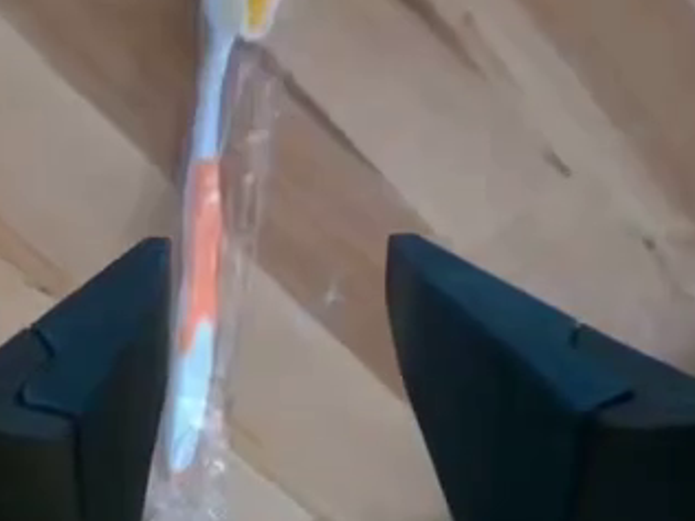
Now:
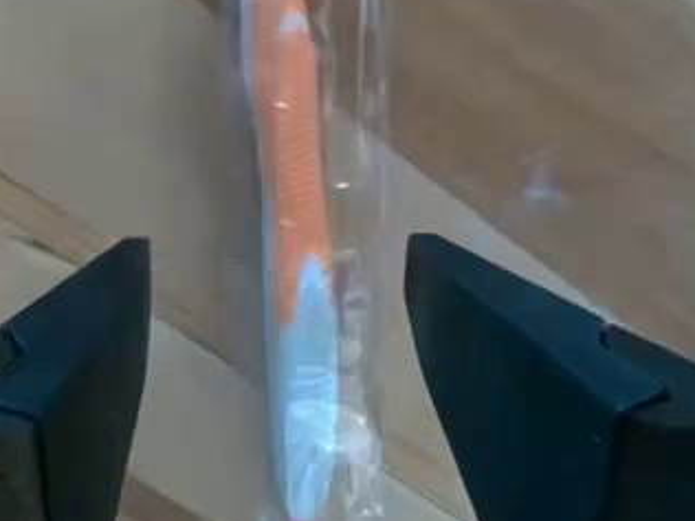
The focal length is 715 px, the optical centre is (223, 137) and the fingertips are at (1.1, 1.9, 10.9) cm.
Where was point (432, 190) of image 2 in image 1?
[275, 288]
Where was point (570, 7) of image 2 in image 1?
[356, 207]
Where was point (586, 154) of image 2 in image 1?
[361, 281]
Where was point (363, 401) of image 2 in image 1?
[221, 402]
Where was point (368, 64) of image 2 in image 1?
[249, 221]
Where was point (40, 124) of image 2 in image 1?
[58, 223]
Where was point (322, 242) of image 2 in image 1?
[211, 311]
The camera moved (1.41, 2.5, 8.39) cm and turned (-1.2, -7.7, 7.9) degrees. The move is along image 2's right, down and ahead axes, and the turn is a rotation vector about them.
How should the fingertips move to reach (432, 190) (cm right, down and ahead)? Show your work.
Match in image 1: (275, 288)
Lens distortion: small
Without the rotation = (275, 288) rotated by (1.2, 7.7, -7.9) degrees = (392, 260)
Parallax in y = 260 - 190 = 70 px
Pixels from centre = 260 - 137 = 123 px
Depth = (focal length * move down - pixels from centre * move ahead) / parallax = (715 * 2.5 - 123 * 8.39) / 70 = (1787.5 - 1031.97) / 70 = 755.53 / 70 = 10.8 cm
Right of the camera = (x - centre x) * depth / focal length = (432 - 223) * 10.8 / 715 = 3.2 cm
Down from the camera = (y - centre y) * depth / focal length = (190 - 137) * 10.8 / 715 = 0.8 cm
From the fingertips = (right, down, depth) - fingertips = (3.2, 0.8, 10.8) - (1.1, 1.9, 10.9) = (2.1, -1.1, -0.1) cm
Between the fingers? maybe
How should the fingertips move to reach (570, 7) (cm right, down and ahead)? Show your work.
Match in image 1: (356, 207)
Lens distortion: small
Without the rotation = (356, 207) rotated by (1.2, 7.7, -7.9) degrees = (466, 168)
Parallax in y = 168 - 7 = 161 px
Pixels from centre = 168 - 137 = 31 px
Depth = (focal length * move down - pixels from centre * move ahead) / parallax = (715 * 2.5 - 31 * 8.39) / 161 = (1787.5 - 260.09) / 161 = 1527.41 / 161 = 9.5 cm
Right of the camera = (x - centre x) * depth / focal length = (570 - 223) * 9.5 / 715 = 4.6 cm
Down from the camera = (y - centre y) * depth / focal length = (7 - 137) * 9.5 / 715 = -1.7 cm
From the fingertips = (right, down, depth) - fingertips = (4.6, -1.7, 9.5) - (1.1, 1.9, 10.9) = (3.5, -3.6, -1.4) cm
Between the fingers? no
